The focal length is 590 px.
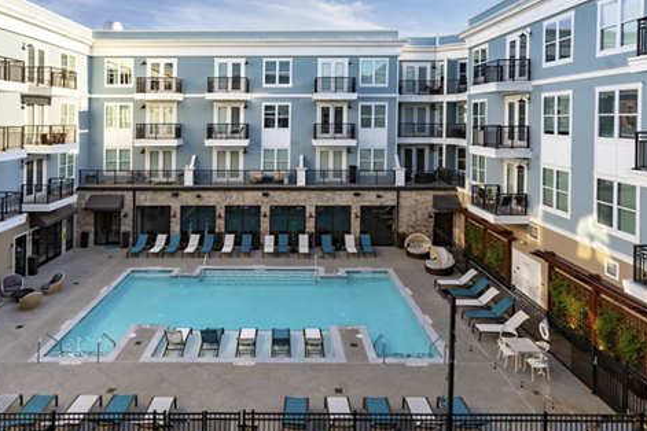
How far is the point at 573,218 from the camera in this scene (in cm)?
1785

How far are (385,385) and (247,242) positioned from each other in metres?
16.9

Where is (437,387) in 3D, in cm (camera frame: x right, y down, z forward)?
(272, 413, 1424)

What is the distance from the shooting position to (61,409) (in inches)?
493

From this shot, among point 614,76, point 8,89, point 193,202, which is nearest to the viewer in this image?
point 614,76

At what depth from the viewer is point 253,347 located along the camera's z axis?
16.5m

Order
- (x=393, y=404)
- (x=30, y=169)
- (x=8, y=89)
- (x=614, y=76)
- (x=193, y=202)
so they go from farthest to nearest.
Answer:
(x=193, y=202) > (x=30, y=169) > (x=8, y=89) > (x=614, y=76) > (x=393, y=404)

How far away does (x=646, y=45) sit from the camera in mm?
13366

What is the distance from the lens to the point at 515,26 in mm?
22283

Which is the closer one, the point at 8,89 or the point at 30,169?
the point at 8,89

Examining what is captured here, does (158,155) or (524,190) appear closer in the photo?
(524,190)

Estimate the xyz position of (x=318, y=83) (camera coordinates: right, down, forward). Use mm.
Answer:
(-308, -7205, 32275)

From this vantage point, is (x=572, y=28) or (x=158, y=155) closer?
(x=572, y=28)

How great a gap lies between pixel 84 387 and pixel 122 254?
15572 millimetres

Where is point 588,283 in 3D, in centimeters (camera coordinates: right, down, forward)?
(716, 184, 1624)

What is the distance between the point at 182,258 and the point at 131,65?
38.1 ft

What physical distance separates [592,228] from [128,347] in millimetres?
13401

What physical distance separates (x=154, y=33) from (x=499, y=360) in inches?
1015

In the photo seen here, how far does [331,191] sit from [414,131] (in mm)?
7610

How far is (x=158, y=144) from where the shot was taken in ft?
102

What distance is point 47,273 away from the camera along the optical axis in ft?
80.1

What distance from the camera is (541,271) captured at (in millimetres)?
19943

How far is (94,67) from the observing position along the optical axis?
31863 millimetres
